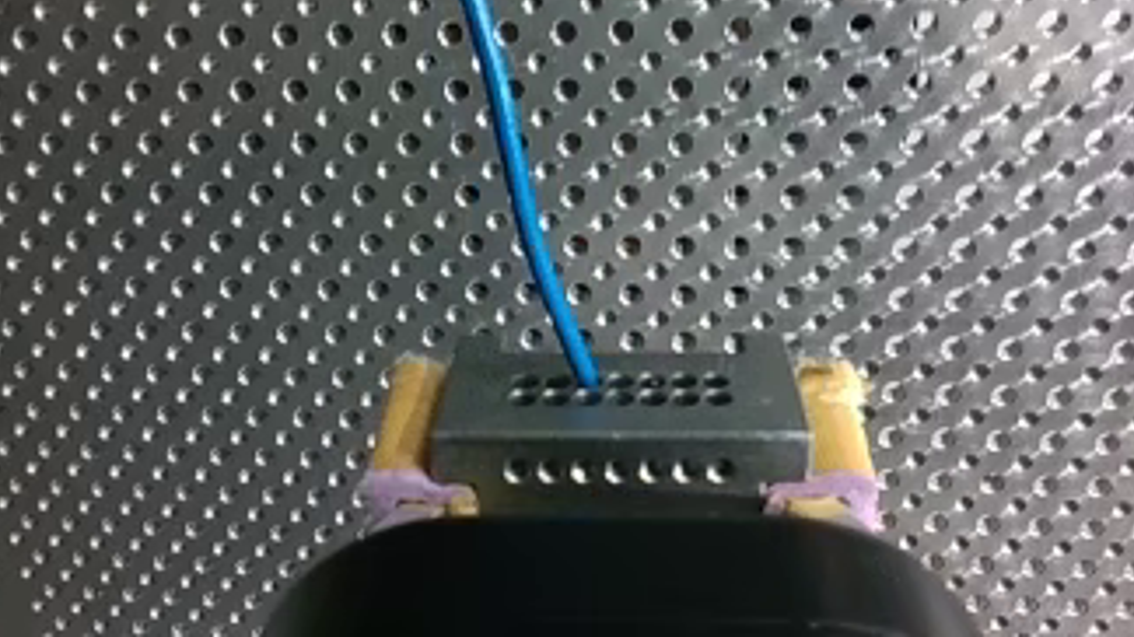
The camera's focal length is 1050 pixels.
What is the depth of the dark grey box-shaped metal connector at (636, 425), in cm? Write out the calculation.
Physical size ≈ 4.0 cm
Edges: (435, 425), (806, 425)
Size in the image = 806 - 435 = 371 px
Distance from the camera = focal length · physical size / size in the image = 1050 · 4.0 / 371 = 11.3 cm
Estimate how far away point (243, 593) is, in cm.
49.2
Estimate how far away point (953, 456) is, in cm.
41.7
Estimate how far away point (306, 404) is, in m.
0.443
